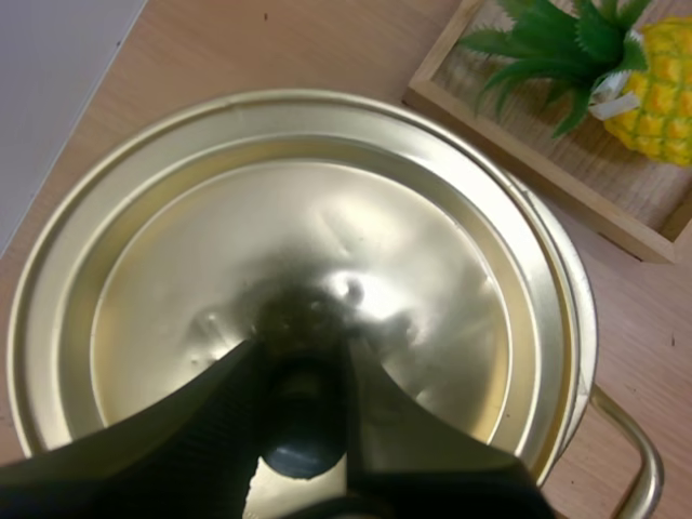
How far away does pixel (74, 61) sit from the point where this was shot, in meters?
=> 0.221 meters
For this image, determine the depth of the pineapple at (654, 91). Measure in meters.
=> 0.167 meters
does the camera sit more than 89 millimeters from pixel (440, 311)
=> yes
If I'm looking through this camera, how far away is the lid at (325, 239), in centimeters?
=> 13.7 centimeters
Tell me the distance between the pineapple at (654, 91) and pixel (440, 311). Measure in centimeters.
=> 12.8 centimeters
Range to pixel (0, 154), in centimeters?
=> 21.9 centimeters
